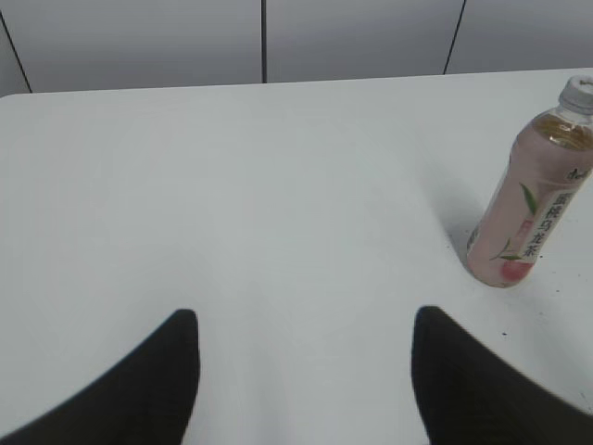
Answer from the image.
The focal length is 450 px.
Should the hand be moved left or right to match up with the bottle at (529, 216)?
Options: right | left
right
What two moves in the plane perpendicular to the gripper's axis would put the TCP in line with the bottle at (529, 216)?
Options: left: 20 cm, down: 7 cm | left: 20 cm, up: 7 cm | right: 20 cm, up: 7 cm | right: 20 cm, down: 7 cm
right: 20 cm, down: 7 cm
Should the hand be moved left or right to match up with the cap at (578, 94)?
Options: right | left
right
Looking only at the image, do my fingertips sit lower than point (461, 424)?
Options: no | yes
no
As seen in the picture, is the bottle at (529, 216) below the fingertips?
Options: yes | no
no
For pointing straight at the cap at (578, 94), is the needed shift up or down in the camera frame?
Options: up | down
up
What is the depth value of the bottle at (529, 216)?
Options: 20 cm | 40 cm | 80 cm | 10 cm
40 cm
